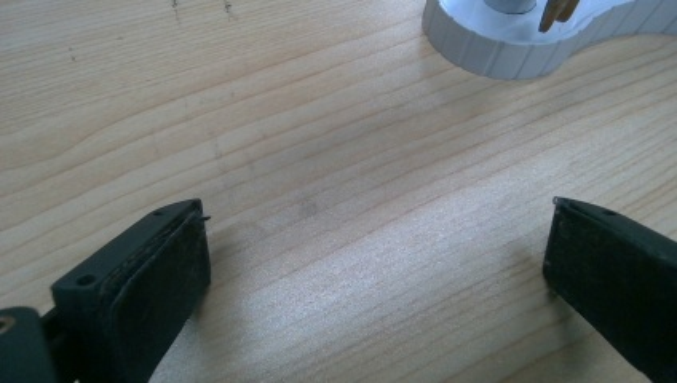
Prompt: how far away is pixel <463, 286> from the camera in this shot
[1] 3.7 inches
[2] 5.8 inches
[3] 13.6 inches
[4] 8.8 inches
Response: 1

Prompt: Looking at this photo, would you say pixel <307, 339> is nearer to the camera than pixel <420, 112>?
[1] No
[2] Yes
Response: 2

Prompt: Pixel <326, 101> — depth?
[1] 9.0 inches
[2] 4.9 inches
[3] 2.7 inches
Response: 2

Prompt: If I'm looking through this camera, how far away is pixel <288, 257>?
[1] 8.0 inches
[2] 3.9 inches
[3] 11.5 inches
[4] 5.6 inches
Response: 2

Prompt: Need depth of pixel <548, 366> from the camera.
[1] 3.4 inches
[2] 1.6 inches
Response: 1

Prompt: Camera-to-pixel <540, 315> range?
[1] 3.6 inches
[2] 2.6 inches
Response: 1

